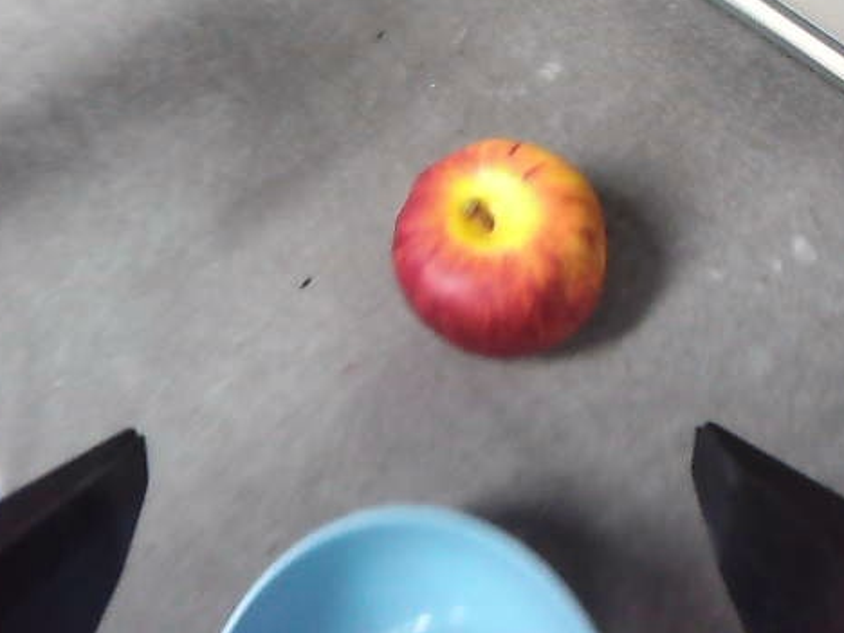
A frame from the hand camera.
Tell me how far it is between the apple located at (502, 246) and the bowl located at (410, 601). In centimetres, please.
11.8 centimetres or so.
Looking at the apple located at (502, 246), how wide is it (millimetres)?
I'd estimate 70 millimetres.
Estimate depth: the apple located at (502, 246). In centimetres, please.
25.5 centimetres from the camera.
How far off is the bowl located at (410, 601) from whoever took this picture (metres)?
0.263 metres, roughly.
